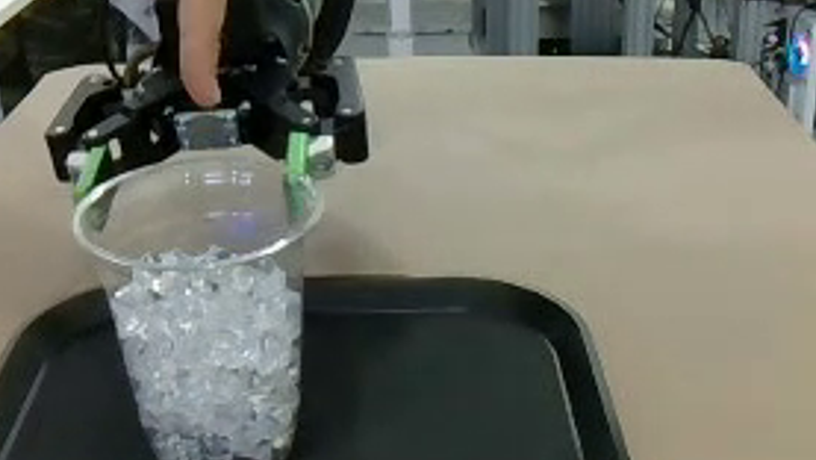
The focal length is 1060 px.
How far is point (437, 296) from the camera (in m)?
0.514
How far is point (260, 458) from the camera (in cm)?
40.7
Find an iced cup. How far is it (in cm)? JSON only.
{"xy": [210, 260], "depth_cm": 36.2}
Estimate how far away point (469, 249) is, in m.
0.578
